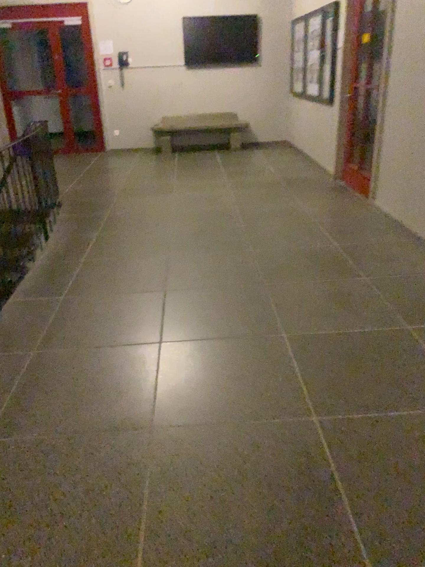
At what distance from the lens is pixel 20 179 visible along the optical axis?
3.67m

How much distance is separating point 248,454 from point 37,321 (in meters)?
1.65

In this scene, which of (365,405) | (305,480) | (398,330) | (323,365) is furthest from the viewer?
(398,330)

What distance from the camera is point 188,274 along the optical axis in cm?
342

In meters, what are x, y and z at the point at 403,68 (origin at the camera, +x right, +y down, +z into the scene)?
(1.54, -1.68, 3.81)

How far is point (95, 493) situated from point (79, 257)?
2455 millimetres

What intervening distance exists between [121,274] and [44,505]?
200cm

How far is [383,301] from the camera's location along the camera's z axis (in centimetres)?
291

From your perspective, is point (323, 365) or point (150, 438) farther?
point (323, 365)

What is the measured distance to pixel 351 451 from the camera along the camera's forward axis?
1.81 meters

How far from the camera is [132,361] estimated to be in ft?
7.98

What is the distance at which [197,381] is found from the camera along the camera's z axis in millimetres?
2256

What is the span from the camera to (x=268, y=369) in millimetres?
2316

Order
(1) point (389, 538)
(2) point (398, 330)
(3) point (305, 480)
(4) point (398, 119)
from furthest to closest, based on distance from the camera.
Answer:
(4) point (398, 119)
(2) point (398, 330)
(3) point (305, 480)
(1) point (389, 538)

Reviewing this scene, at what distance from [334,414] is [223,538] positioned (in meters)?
0.74

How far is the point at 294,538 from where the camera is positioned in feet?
4.89

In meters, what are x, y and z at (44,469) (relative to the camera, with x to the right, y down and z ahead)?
(-0.64, 0.73, 1.79)

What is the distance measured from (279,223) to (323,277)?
4.10 ft

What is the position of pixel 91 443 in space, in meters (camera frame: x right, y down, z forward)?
(-0.49, 0.67, 1.91)

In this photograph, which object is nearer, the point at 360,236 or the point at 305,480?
the point at 305,480

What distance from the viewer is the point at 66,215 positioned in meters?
4.89

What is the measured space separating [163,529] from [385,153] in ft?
12.4

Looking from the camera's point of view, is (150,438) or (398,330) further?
(398,330)
